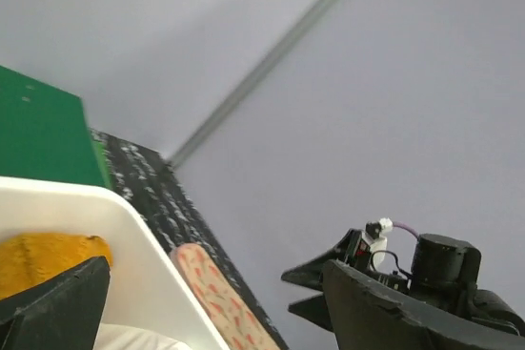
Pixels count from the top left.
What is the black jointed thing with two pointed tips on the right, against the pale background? A robot arm's gripper
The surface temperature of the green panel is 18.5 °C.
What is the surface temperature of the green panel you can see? 18.5 °C
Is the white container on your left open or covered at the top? It is open at the top.
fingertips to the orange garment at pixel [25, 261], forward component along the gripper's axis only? 78 mm
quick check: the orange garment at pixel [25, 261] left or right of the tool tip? Left
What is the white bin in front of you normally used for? Holding or storing things
